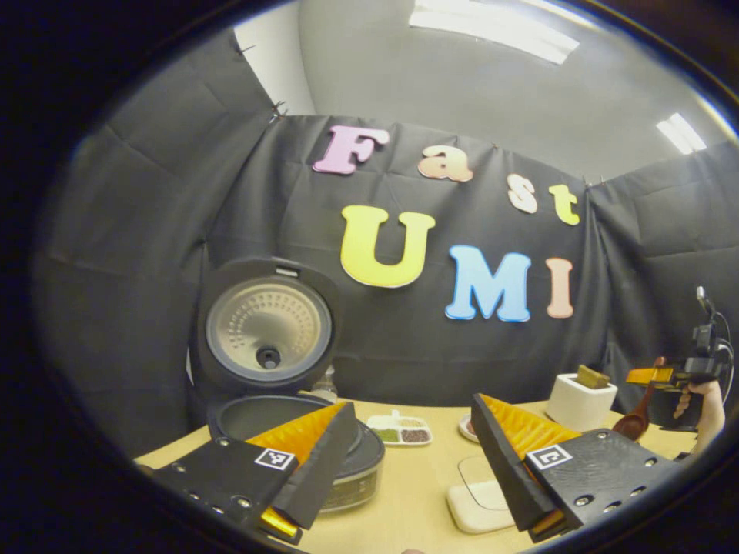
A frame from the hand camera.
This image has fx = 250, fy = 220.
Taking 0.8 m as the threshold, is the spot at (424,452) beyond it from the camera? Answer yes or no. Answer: No.
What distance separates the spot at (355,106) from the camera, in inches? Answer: Roughly 87.9 in.
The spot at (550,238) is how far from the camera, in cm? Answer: Roughly 92.6 cm.
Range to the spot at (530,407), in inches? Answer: Roughly 25.4 in.
